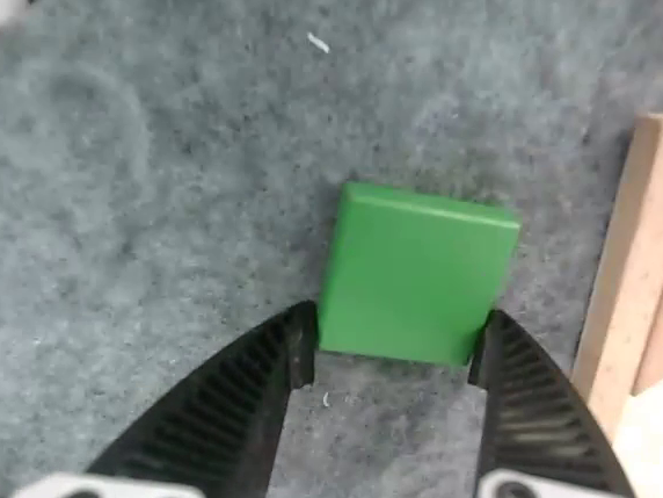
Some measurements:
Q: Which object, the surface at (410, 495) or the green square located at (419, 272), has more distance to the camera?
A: surface at (410, 495)
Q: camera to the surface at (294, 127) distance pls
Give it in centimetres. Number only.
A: 10.3
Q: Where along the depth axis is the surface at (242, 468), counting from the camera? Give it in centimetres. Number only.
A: 8.3
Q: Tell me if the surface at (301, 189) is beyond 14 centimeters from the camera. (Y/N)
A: N
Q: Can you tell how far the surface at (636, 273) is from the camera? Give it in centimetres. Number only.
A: 10.7
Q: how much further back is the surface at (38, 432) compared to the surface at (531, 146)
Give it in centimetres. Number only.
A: 2.1
